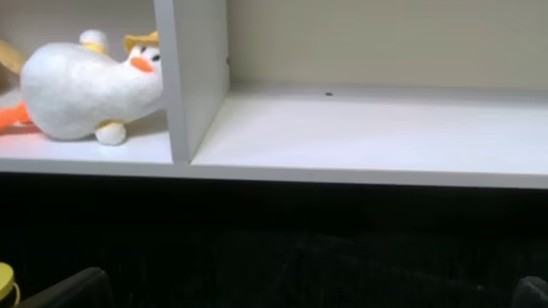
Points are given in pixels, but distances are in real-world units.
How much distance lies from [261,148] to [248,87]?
161mm

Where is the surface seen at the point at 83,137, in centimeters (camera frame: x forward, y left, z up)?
(36.1, 15.6, 1.4)

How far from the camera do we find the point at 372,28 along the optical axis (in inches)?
18.07

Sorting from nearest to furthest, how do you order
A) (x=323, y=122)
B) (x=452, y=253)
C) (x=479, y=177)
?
(x=479, y=177)
(x=452, y=253)
(x=323, y=122)

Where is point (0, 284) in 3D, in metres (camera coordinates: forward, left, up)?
(0.323, 0.198, -0.095)

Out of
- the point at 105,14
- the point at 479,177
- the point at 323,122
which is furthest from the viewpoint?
the point at 105,14

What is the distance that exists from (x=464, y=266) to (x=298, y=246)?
14.0 centimetres

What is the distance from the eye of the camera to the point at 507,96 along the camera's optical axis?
0.454 m

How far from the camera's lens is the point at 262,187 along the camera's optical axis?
448 millimetres

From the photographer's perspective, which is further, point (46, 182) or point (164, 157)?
point (46, 182)

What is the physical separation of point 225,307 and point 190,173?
0.102 metres

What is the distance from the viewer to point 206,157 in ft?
1.082

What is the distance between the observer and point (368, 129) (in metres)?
0.376

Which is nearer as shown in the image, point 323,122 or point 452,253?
point 452,253

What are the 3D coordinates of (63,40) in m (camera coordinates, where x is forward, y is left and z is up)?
(0.488, 0.234, 0.128)

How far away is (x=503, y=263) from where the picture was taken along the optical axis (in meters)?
0.333

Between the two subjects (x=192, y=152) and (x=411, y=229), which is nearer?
(x=192, y=152)

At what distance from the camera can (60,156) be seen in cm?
33.3

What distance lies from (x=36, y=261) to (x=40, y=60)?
16.4 centimetres

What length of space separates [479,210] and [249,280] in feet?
0.768

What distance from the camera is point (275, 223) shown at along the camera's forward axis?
1.296ft

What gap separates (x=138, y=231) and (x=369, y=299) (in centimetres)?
21.4

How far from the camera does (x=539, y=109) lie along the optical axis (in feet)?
1.371
